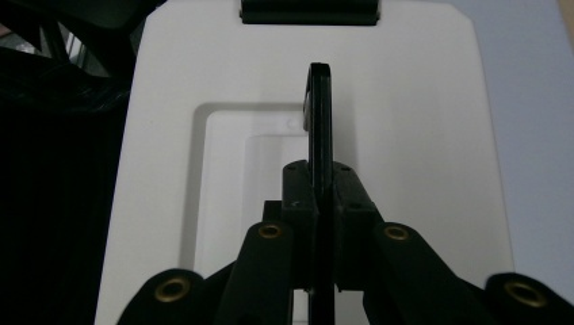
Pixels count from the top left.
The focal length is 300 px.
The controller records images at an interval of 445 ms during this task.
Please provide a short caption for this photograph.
Black gripper holding a thin dark object
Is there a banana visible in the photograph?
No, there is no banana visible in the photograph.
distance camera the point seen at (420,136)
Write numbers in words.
fourteen centimetres
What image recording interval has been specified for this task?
445 ms
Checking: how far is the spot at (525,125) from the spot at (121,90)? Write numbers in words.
fifty-three centimetres
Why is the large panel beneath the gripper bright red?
The panel beneath the gripper is not red; it is white or off-white.
